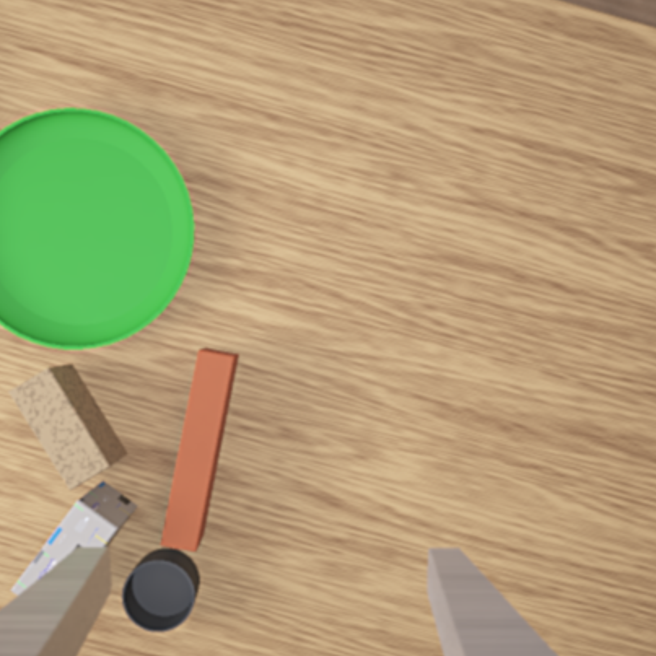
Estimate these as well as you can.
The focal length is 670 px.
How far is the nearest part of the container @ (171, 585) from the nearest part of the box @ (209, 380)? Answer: 0.011 m
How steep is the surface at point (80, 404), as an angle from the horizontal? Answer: 89 degrees
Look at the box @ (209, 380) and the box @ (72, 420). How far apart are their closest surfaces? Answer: 0.035 m
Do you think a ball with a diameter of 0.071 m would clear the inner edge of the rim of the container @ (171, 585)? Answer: no
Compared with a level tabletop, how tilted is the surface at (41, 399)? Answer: 0 degrees
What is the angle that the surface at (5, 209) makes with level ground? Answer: 0 degrees
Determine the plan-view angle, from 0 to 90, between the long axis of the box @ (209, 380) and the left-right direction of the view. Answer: 79 degrees
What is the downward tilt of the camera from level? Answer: 88 degrees
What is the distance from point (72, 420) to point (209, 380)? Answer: 0.079 m
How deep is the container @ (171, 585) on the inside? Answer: 0.019 m
